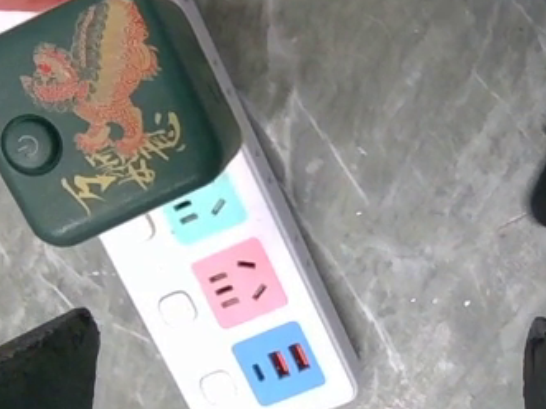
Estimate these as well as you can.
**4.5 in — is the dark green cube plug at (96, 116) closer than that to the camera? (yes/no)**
no

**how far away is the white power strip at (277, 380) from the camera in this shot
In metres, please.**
0.325 m

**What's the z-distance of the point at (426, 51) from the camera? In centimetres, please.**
31.4 cm

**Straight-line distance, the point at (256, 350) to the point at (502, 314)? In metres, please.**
0.120 m

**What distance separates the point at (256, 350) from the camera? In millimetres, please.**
323 mm

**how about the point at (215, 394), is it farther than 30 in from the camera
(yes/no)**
no

